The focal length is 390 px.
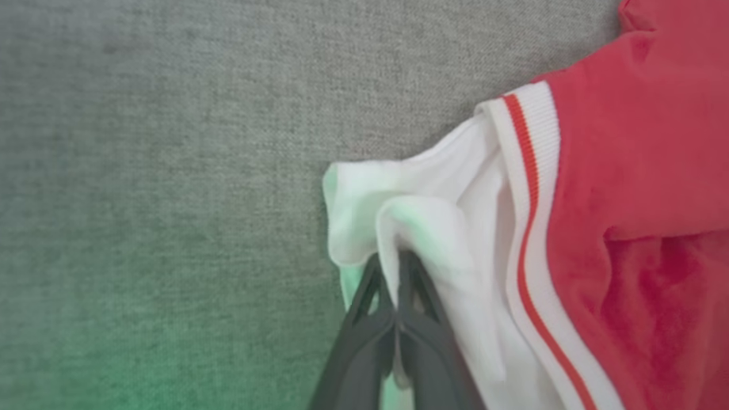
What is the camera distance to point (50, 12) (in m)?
0.090

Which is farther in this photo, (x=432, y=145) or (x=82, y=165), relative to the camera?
(x=432, y=145)

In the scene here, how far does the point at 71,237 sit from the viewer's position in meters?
0.088

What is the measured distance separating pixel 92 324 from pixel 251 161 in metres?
0.050

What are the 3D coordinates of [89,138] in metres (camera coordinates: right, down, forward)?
(-0.061, -0.015, 0.091)

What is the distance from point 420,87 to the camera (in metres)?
0.120

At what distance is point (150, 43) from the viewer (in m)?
0.098

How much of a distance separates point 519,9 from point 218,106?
10.9cm

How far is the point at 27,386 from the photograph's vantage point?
0.083 metres

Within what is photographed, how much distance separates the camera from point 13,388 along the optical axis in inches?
3.22

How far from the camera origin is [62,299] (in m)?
0.086

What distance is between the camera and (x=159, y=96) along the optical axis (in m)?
0.098

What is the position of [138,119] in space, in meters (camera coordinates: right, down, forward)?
(-0.053, -0.020, 0.096)

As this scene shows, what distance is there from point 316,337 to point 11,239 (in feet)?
0.225

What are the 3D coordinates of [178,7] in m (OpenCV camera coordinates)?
(-0.047, -0.050, 0.101)

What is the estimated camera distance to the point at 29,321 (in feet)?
0.276

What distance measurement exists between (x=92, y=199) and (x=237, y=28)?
0.183 ft

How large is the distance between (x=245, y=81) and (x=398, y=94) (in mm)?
43

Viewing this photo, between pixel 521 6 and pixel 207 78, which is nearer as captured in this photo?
pixel 207 78

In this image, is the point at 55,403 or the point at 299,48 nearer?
the point at 55,403

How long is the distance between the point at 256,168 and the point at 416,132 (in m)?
0.047
